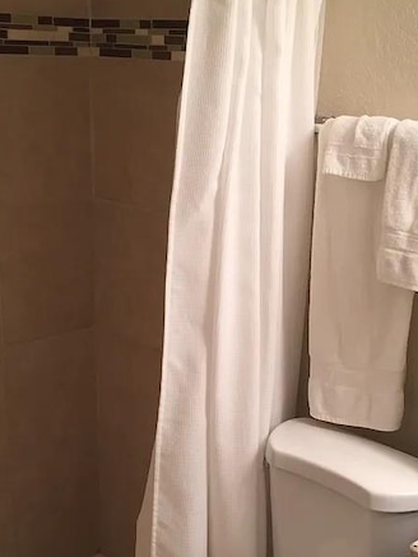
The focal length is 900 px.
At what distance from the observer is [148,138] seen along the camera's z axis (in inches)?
95.9

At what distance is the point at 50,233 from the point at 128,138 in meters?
0.35

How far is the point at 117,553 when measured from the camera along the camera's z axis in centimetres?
283

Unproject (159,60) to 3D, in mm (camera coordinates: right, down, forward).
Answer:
(-125, -556, 2366)

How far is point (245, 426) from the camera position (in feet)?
6.59

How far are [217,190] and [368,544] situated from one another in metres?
0.80

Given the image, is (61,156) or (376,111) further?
(61,156)

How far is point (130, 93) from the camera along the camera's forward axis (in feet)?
8.07

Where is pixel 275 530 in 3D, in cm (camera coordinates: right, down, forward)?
(15, 58, 201)

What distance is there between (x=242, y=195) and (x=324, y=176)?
186 mm

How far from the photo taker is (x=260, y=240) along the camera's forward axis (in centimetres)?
197

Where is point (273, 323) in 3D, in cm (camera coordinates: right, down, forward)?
(15, 10, 202)

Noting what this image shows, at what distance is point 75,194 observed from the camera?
8.52 ft

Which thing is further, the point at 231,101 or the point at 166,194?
the point at 166,194

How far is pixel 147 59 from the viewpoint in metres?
2.40

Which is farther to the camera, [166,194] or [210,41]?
[166,194]

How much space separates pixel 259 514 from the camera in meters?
2.08

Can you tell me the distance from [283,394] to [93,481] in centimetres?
97

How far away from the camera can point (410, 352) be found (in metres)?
1.97

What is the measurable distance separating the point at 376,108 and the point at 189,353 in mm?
666

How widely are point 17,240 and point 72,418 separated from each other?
0.59 metres
